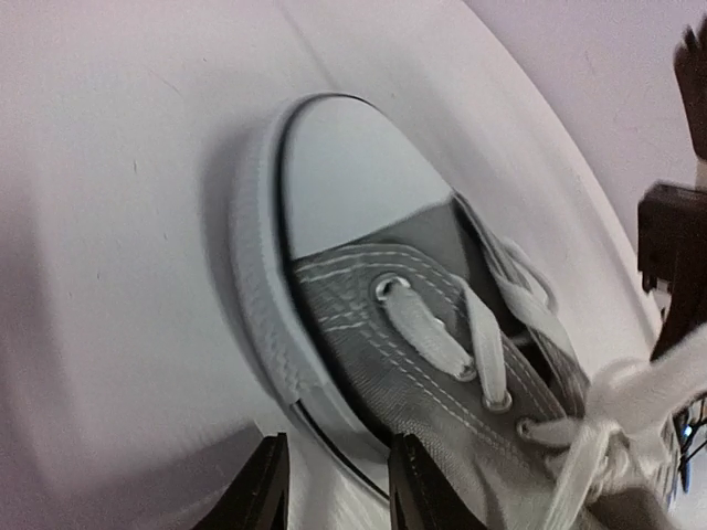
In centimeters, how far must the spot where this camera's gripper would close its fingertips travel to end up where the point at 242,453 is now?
2.9

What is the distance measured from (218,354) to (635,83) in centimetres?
70.7

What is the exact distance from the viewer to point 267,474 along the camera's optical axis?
2.86 inches

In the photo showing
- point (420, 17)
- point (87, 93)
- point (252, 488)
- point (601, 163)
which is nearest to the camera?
point (252, 488)

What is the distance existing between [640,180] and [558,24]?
315mm

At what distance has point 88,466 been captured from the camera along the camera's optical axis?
70 millimetres

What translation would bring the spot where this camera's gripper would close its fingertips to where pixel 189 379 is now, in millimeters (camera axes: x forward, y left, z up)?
(2, 44, 18)

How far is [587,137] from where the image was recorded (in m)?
0.542

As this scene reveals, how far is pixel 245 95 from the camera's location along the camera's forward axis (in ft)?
0.514

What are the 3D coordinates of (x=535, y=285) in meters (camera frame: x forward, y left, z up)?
(0.227, -0.127, -0.018)

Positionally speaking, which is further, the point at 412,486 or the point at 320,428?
the point at 320,428

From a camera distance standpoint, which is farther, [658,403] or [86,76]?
[86,76]

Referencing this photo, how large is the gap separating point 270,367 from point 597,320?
29.5cm

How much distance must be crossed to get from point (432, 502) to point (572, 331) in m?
0.229

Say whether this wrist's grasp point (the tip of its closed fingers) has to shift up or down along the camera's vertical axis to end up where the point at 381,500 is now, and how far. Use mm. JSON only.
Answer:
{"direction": "down", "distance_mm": 31}

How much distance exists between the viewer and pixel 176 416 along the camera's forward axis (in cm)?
8.9

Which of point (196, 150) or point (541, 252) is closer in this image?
point (196, 150)

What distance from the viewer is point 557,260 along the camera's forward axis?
0.268m

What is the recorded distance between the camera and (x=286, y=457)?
9.2 cm

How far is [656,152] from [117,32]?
2.307ft

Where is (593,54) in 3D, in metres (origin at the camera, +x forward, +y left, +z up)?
(0.490, -0.436, 0.355)

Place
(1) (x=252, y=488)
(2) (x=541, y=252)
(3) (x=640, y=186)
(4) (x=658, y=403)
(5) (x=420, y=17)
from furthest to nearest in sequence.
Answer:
(3) (x=640, y=186) → (5) (x=420, y=17) → (2) (x=541, y=252) → (4) (x=658, y=403) → (1) (x=252, y=488)

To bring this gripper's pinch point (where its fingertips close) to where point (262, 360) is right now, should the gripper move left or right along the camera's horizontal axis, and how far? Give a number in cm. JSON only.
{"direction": "left", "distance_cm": 2.5}

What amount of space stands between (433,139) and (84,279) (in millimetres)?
211

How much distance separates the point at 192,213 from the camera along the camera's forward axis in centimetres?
11.8

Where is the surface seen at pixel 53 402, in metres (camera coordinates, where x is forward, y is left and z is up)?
(0.072, 0.075, -0.037)

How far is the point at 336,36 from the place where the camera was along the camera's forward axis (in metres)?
0.229
